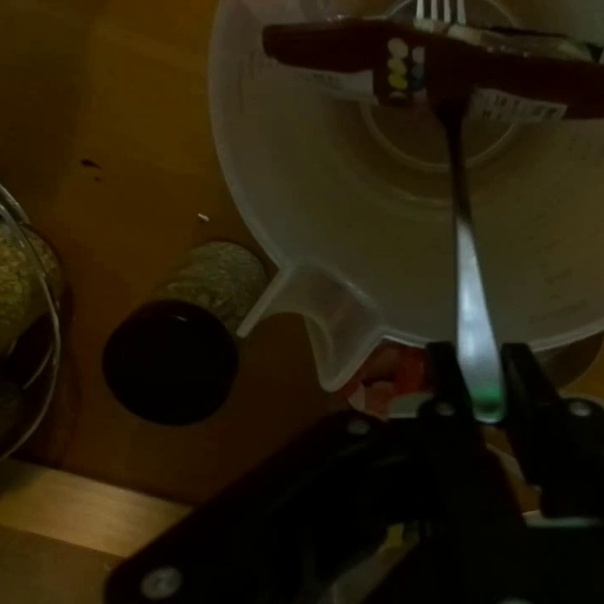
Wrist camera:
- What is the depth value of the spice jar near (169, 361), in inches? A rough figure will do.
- Its depth is about 8 in.
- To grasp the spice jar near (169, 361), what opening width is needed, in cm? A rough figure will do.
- Roughly 4 cm.
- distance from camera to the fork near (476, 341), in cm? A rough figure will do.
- Its depth is about 17 cm.
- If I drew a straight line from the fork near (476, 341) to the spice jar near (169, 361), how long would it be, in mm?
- My estimate is 111 mm.
